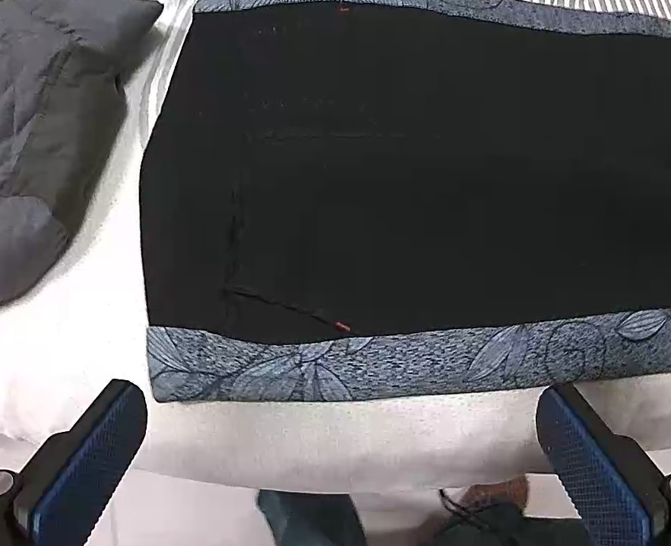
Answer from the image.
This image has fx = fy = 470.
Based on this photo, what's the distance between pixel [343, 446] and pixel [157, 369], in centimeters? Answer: roughly 14 centimeters
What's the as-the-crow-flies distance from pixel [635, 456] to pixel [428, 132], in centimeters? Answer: roughly 28 centimeters
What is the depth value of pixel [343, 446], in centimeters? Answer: roughly 31 centimeters
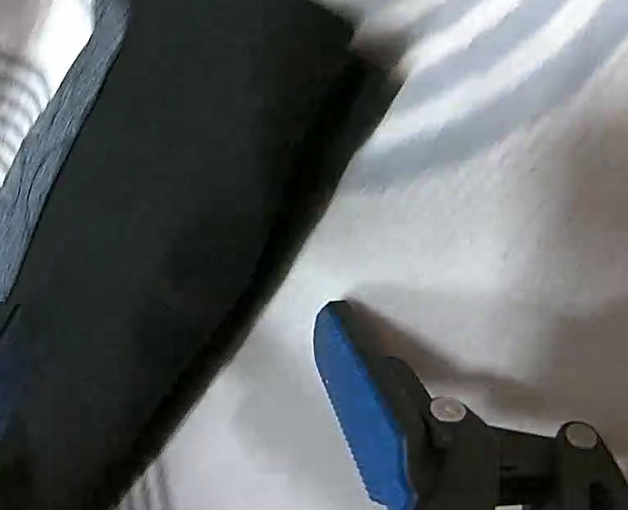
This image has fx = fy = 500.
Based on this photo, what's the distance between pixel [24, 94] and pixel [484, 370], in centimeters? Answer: roughly 27 centimeters
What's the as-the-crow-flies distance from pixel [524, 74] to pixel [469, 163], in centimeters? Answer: roughly 2 centimeters
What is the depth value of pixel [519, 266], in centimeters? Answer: roughly 10 centimeters
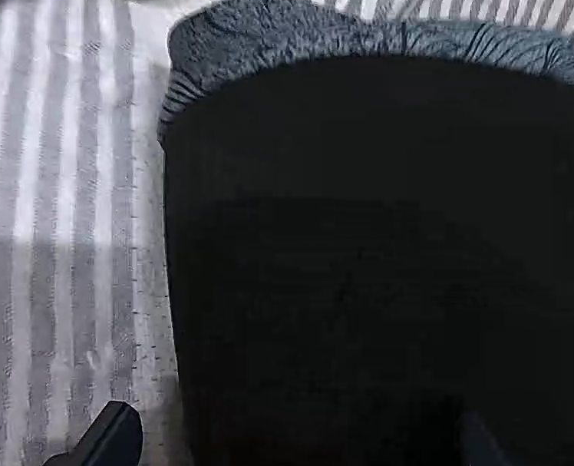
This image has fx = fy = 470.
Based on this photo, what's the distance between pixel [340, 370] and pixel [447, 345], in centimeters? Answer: roughly 3 centimeters
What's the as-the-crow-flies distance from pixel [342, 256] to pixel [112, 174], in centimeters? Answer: roughly 9 centimeters
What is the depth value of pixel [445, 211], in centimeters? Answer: roughly 12 centimeters
